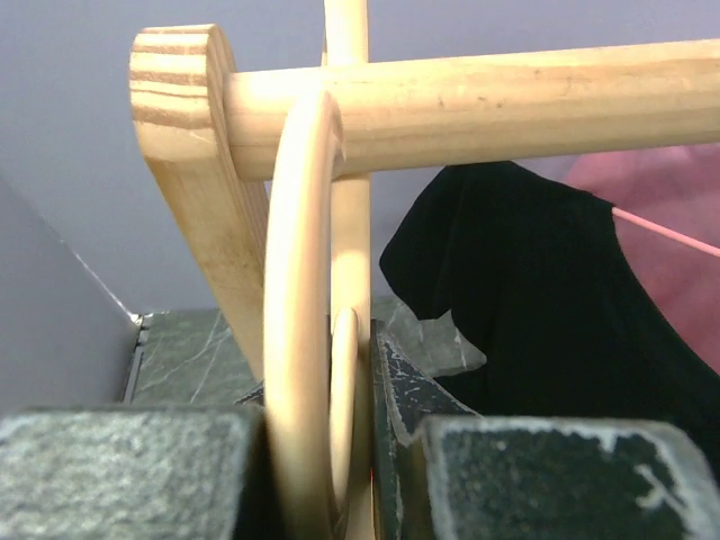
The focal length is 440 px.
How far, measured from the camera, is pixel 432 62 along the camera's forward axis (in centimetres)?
10.8

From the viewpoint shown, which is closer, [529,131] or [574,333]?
[529,131]

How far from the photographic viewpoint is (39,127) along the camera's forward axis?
44.8 centimetres

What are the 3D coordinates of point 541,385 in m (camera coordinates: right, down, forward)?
(0.173, 0.106, 0.414)

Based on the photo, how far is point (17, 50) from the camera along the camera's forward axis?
38.9 cm

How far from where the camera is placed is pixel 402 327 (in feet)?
2.33

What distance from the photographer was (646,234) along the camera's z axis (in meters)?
0.39

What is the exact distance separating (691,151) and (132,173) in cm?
54.7

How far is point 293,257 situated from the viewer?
6.2cm

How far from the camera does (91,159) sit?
0.48 meters

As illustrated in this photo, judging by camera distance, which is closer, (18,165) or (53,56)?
(53,56)

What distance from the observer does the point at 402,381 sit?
9.2 centimetres

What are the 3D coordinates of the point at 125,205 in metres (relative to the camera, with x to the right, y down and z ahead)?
(-0.290, -0.084, 0.544)

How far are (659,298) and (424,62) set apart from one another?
392 mm

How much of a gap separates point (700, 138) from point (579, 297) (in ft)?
0.67

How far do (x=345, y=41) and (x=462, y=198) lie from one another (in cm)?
24.9

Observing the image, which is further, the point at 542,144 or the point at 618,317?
the point at 618,317
